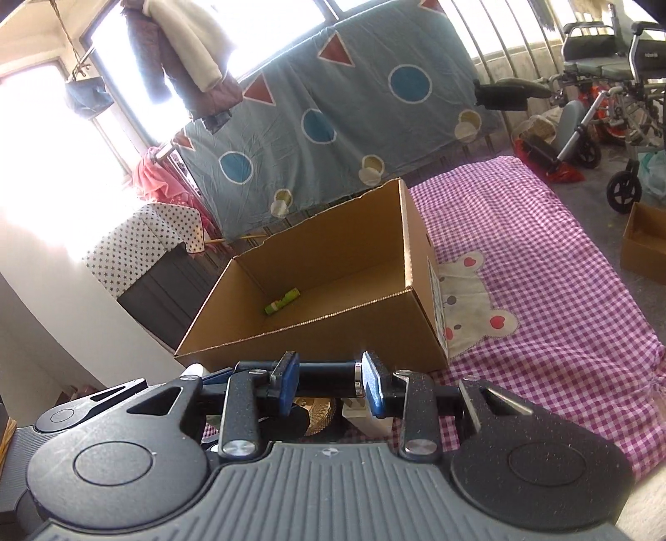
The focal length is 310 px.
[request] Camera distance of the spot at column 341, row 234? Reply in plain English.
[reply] The photo places the spot at column 341, row 234 at a depth of 43.2 cm.
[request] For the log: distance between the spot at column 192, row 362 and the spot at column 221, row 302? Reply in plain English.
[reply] Measured point to point, the spot at column 192, row 362 and the spot at column 221, row 302 are 12.3 cm apart.
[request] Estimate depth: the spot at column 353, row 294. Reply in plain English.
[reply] The z-distance from the camera to the spot at column 353, row 294 is 42.9 cm.
